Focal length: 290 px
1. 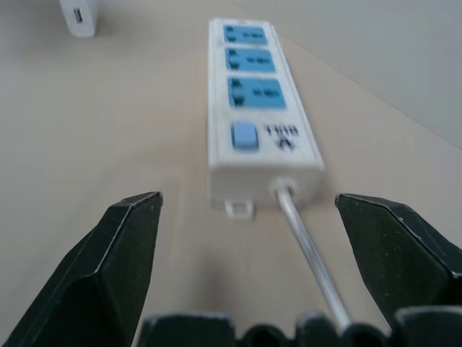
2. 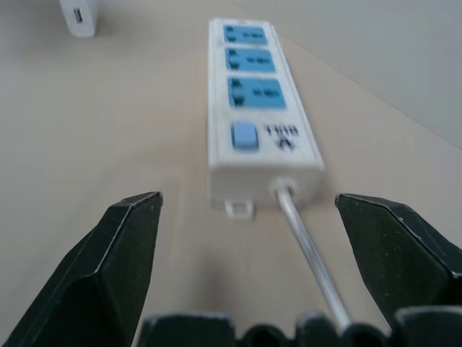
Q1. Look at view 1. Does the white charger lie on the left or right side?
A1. Left

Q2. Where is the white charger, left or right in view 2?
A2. Left

